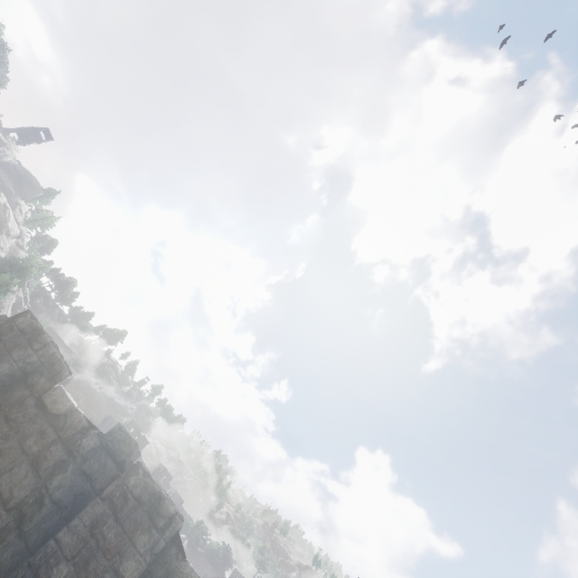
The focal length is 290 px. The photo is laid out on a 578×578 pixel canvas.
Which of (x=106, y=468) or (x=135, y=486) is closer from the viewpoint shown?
(x=135, y=486)

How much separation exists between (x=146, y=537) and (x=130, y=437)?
1.72 metres

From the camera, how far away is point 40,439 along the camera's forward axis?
5.28 meters

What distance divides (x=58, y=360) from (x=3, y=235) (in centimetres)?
6257

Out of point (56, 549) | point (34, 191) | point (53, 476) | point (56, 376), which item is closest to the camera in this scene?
point (56, 549)

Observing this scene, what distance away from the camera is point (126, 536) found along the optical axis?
4.47m

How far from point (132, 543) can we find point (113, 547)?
254 millimetres

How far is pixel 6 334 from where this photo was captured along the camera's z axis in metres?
5.96

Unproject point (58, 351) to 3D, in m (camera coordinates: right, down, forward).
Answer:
(-4.92, 1.34, 6.16)

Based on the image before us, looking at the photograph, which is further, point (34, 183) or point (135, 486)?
point (34, 183)

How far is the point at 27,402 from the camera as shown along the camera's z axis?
5.61 m

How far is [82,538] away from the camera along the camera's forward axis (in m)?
4.32

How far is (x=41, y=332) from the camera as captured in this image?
6168mm

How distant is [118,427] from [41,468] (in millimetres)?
1217

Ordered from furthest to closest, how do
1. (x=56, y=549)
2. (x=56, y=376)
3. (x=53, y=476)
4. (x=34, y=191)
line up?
(x=34, y=191) → (x=56, y=376) → (x=53, y=476) → (x=56, y=549)

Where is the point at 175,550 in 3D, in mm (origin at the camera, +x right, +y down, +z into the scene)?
(-1878, 4333, 4789)

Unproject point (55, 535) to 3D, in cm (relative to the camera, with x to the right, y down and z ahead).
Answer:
(-347, 366, 429)

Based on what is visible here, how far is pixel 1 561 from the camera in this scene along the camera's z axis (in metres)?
4.23

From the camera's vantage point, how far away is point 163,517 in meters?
4.72

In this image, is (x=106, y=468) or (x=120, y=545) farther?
(x=106, y=468)

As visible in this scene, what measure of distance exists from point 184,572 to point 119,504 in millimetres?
1496

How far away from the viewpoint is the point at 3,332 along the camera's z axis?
19.6ft

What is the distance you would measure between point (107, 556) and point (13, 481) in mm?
2123
